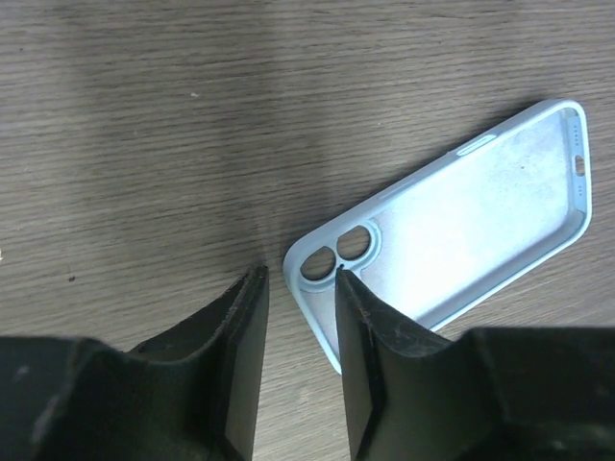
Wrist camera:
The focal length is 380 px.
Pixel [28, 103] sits 11cm from the camera.
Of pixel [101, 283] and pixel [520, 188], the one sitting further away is pixel [520, 188].
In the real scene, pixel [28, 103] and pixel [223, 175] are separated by 6cm, point to point.
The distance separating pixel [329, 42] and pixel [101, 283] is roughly 12cm.
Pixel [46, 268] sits 12cm from the camera.
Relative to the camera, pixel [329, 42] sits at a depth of 13cm.
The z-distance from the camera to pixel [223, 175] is 13cm.
